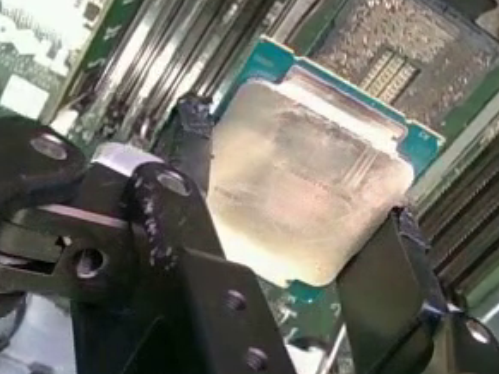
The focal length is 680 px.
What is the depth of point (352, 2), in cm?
19.9
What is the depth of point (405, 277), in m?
0.13
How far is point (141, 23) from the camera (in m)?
0.20
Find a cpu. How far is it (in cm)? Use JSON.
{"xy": [307, 175], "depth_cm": 14.2}
